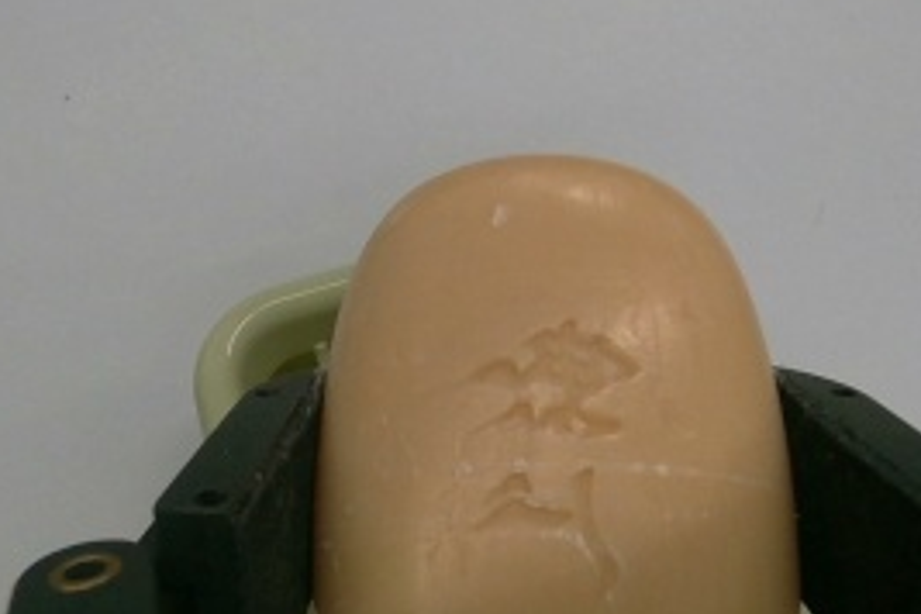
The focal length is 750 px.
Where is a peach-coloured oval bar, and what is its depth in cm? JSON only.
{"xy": [560, 595], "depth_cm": 7.2}
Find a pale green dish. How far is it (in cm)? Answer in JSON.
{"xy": [270, 336], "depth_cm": 14.4}
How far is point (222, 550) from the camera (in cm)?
6.6
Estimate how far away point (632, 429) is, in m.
0.08
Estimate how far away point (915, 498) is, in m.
0.07
